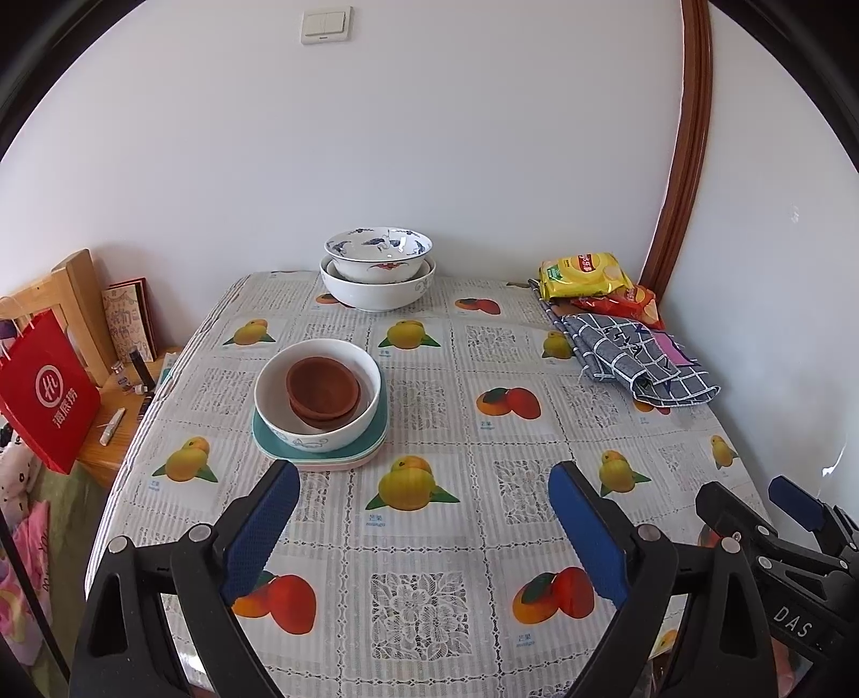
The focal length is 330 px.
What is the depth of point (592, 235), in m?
0.645
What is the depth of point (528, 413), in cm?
39.7
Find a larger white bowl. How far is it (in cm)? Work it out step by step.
Location: (378, 292)
Edge pixels: (324, 284), (429, 287)
Size in the image = √((429 - 324)² + (287 - 284)²) = 105 px
Physical size ≈ 16.5 cm
Depth = focal length · physical size / size in the image = 330 · 16.5 / 105 = 51.9 cm
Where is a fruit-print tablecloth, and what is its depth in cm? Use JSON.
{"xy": [429, 407], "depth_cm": 39.1}
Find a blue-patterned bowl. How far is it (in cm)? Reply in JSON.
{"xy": [378, 249], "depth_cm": 59.5}
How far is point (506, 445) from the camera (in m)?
0.359
